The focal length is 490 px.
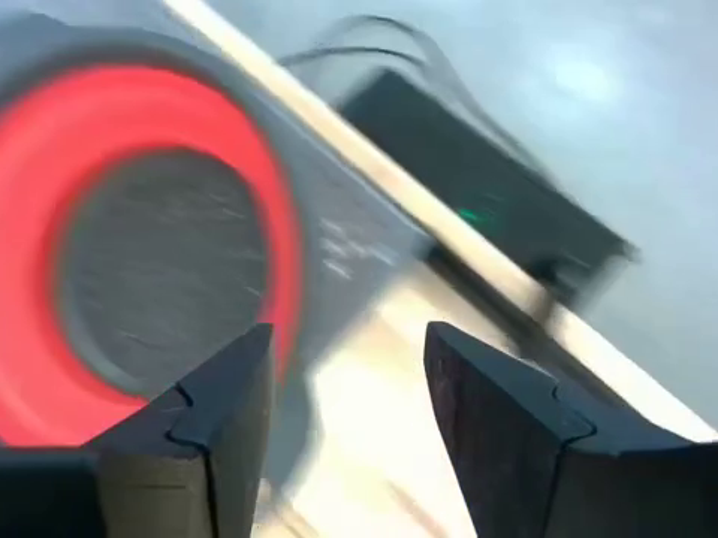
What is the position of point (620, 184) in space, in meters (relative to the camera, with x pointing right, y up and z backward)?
(0.206, 0.067, -0.403)

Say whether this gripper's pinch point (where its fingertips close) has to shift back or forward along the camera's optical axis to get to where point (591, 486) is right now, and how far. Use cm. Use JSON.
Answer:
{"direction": "back", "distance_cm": 5.4}

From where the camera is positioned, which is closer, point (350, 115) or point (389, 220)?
point (389, 220)

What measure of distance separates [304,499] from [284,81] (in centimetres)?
35.1

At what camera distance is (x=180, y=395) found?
0.227 ft

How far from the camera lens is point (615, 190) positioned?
1.321 feet

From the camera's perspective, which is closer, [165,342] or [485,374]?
[485,374]

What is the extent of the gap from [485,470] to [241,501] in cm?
4.0

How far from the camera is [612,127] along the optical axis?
0.411m

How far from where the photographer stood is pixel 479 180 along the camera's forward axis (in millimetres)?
400

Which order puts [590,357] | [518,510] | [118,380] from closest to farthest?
1. [518,510]
2. [118,380]
3. [590,357]

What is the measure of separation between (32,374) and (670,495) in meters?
0.268

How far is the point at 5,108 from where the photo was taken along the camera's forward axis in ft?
0.698

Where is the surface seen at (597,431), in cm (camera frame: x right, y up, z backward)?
(3.0, -2.0, -6.3)

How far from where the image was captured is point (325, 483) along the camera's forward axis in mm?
386

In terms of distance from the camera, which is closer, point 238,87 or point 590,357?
point 238,87

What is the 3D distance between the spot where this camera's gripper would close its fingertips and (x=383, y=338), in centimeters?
28.3

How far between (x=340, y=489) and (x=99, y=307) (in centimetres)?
24.2

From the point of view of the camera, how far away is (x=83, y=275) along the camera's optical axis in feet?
0.797

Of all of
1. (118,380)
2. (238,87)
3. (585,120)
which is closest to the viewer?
(238,87)

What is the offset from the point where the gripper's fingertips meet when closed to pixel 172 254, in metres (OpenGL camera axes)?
(-0.099, 0.026, -0.140)

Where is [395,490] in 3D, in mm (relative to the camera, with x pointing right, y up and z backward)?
(28, -173, -382)

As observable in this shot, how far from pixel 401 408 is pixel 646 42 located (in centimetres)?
36.8

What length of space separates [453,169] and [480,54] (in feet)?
0.351

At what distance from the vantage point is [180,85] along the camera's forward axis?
0.217 m

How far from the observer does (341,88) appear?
16.54 inches

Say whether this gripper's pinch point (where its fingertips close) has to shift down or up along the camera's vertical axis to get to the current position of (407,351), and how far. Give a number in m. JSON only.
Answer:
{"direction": "down", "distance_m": 0.047}
